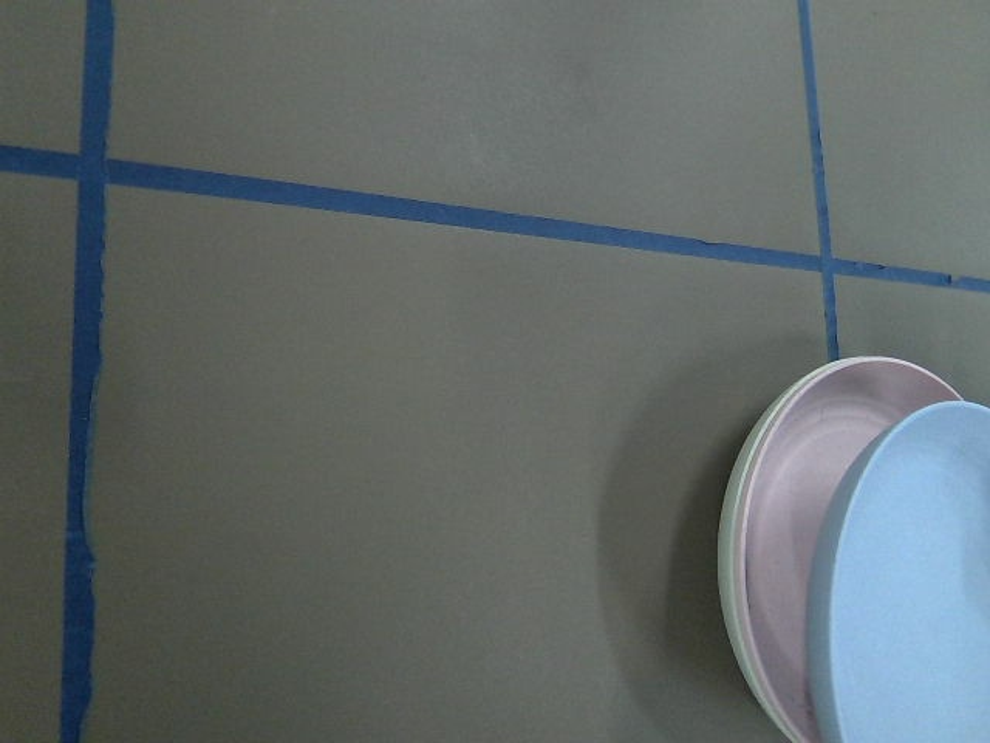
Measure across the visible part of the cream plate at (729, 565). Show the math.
Physical size: about 19.2 cm
Edges: (745, 678), (878, 356)
Size in the image = sqrt((878 - 745)^2 + (678 - 356)^2) = 348 px
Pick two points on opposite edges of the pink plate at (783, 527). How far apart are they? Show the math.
Physical size: about 19.1 cm
Edges: (745, 679), (877, 358)
Size in the image = sqrt((877 - 745)^2 + (679 - 358)^2) = 347 px
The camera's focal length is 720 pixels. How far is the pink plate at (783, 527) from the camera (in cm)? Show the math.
Distance = focal length * physical size / size in the image = 720 * 19.1 / 347 = 39.6 cm
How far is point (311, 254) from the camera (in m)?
0.309
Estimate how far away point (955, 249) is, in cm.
50.8
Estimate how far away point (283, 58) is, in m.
0.313
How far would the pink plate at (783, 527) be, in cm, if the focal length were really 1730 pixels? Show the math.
Distance = focal length * physical size / size in the image = 1730 * 19.1 / 347 = 95.2 cm
